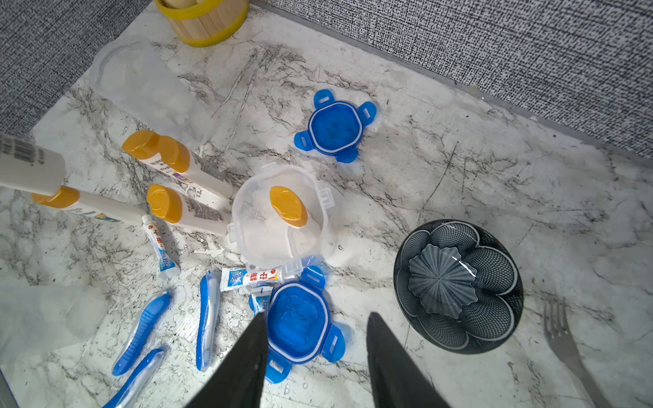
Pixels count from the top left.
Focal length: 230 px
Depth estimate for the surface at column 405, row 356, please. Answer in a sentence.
The surface at column 405, row 356 sits about 70 mm away.

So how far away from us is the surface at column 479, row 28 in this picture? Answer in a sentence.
That's 289 mm.

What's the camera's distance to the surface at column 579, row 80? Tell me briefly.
Somewhere near 266 mm.

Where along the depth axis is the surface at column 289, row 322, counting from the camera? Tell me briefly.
Somewhere near 289 mm.

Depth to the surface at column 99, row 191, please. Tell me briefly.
Approximately 398 mm.

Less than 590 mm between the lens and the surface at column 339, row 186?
Yes.

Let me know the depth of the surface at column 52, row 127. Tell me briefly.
464 mm or so.

